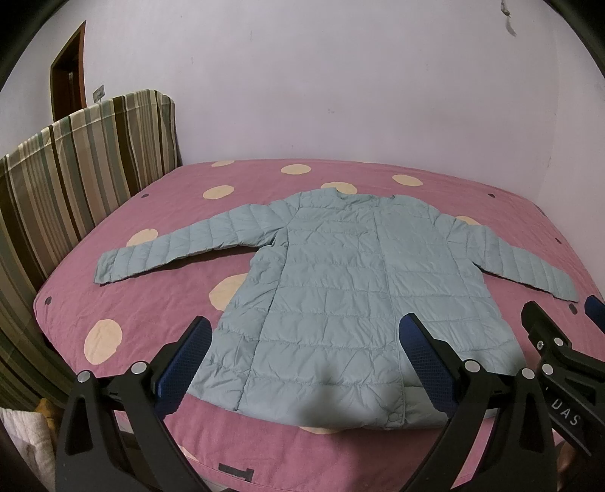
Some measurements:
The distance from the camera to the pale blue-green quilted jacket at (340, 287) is 34.5 centimeters.
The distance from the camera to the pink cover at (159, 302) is 34.4 centimeters.
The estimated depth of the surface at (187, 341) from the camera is 8.4 centimeters.
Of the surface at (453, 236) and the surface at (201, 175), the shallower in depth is the surface at (453, 236).
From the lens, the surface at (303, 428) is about 20.1 centimeters away.
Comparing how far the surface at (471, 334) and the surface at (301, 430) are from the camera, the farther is the surface at (471, 334).
